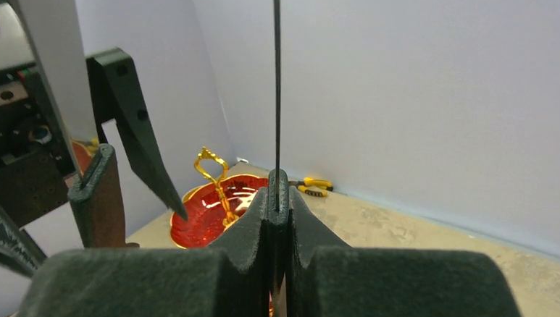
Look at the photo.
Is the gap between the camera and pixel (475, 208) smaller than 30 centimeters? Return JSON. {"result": false}
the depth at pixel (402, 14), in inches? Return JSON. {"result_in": 21.6}
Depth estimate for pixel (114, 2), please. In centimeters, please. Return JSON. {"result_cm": 72.9}
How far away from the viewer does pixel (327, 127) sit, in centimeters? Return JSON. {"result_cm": 77.7}
